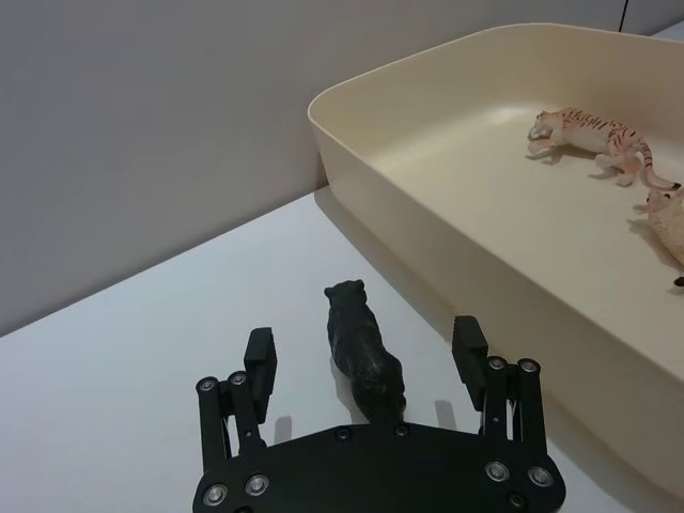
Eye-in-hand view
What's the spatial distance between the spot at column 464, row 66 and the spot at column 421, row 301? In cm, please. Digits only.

24.0

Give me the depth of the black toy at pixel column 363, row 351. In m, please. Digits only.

0.186

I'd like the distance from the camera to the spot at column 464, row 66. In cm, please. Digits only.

38.3

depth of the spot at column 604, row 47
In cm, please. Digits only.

33.2

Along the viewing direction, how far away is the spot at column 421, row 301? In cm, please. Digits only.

26.6

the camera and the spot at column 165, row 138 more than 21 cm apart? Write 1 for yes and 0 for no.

1

